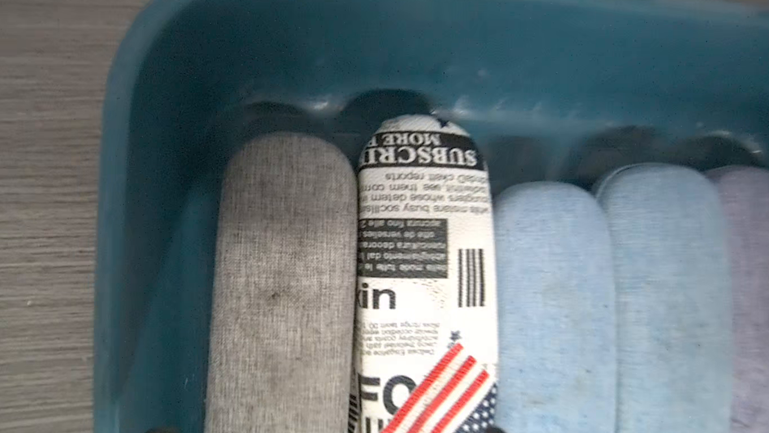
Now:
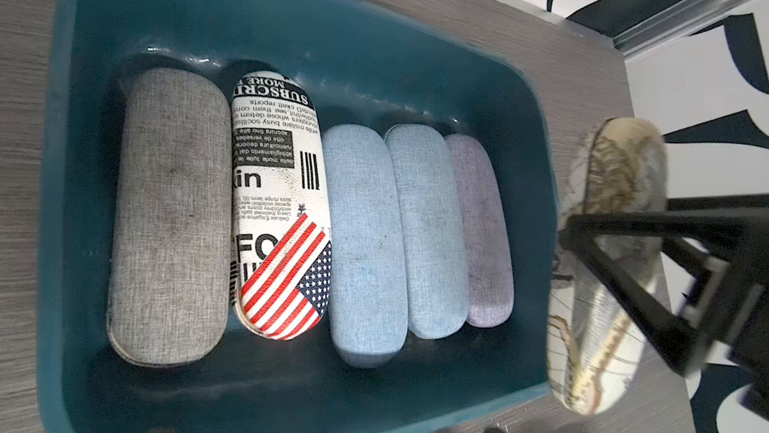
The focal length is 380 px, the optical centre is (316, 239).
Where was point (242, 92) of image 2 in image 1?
[375, 160]
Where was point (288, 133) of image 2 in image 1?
[442, 222]
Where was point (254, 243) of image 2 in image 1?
[382, 390]
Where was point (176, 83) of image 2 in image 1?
[282, 160]
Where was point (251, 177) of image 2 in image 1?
[382, 295]
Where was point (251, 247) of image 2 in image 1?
[377, 395]
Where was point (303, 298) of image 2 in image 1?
out of view
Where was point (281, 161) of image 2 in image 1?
[428, 268]
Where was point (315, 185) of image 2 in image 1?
[479, 300]
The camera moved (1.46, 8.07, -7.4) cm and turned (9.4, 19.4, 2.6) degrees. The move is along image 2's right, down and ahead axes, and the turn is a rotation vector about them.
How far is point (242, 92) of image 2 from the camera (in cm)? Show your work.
Same point in image 1: (375, 160)
Lens distortion: small, but non-square pixels can throw off triangulation
Depth ≈ 23.5 cm
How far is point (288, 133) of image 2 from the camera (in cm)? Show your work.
Same point in image 1: (442, 222)
Lens distortion: small
Corrected for the turn = (442, 222) rotated by (-9.4, -19.4, -2.6) degrees = (310, 282)
Shift in y = 282 − 133 = 149 px
Pixels from centre = 282 − 239 = 43 px
Depth = (focal length × move down − pixels from centre × move ahead) / shift = (380 × 8.07 − 43 × (-7.4)) / 149 = (3066.6 − (-318.2)) / 149 = 3384.8 / 149 = 22.7 cm
